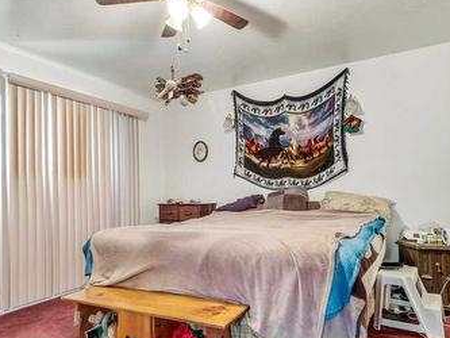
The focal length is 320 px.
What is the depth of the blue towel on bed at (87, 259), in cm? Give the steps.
Endpoints: (86, 239), (88, 276)
Actual size ~ 27.2 cm
Apparent size = sqrt((88 - 86)**2 + (276 - 239)**2) = 37 px
Distance = focal length * actual size / apparent size = 320 * 27.2 / 37 = 235.2 cm
